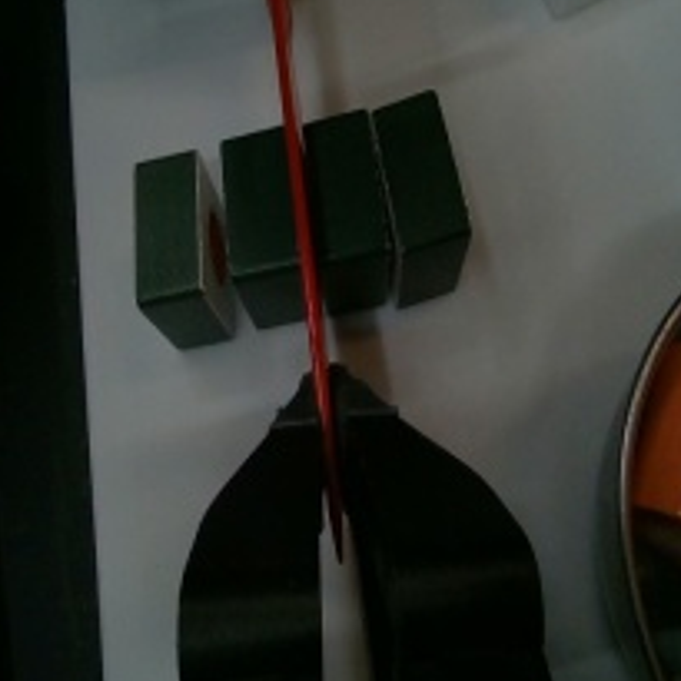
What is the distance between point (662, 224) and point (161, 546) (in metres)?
0.17

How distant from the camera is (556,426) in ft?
0.52

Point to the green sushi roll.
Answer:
[350,210]

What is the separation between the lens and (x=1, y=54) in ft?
0.62

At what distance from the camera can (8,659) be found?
6.17 inches

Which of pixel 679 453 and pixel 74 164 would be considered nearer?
pixel 679 453

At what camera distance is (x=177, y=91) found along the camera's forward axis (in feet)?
0.60

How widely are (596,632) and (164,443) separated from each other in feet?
0.45

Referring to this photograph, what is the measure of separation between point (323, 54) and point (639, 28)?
0.346 ft

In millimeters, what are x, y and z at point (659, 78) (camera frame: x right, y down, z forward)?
(104, -64, 175)

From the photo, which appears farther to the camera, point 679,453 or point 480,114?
point 480,114

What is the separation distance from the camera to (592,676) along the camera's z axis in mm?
149

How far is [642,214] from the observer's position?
16.9cm

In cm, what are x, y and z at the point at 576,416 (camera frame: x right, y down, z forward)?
(7.1, 1.7, 16.0)

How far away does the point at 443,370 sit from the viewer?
0.16m

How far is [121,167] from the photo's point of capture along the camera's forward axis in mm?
179

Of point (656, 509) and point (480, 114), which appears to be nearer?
point (656, 509)

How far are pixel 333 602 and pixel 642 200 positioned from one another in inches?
5.32

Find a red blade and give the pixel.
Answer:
(297, 164)
